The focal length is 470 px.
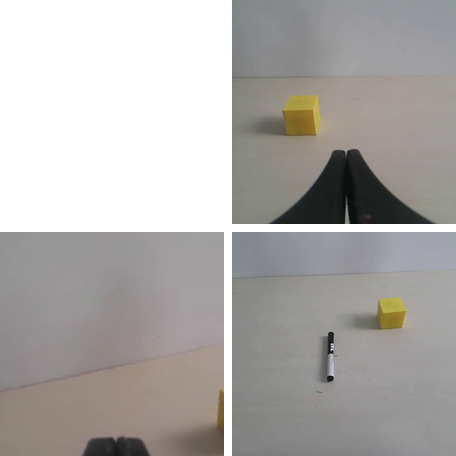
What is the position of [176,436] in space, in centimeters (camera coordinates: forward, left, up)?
(63.8, -8.8, -12.5)

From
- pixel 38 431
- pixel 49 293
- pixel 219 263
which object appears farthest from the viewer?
pixel 219 263

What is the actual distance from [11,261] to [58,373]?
21.0cm

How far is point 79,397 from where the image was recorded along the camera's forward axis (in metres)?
0.741

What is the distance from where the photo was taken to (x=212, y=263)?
843mm

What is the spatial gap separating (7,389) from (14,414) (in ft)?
0.267

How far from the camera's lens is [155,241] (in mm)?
775

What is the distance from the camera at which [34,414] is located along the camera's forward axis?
0.692m

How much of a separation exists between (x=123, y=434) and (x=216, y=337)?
36.1 cm

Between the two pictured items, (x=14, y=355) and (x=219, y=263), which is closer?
(x=14, y=355)

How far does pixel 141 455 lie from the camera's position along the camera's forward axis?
0.105 m

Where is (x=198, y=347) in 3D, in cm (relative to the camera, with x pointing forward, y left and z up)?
(90.9, -16.8, -0.7)

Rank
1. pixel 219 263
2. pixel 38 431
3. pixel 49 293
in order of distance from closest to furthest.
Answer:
pixel 38 431
pixel 49 293
pixel 219 263

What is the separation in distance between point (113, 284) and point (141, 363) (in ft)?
0.542

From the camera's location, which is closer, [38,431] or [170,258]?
[38,431]

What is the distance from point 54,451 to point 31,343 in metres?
0.207

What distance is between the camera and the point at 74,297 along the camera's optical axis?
0.751 meters

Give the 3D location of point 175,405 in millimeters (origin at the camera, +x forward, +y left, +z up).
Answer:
(714, -97, -94)

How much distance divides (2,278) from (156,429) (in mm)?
310

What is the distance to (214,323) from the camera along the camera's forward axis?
903 mm

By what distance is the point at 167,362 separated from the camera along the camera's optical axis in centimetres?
85.9

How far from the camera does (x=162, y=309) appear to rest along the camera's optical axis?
0.836m
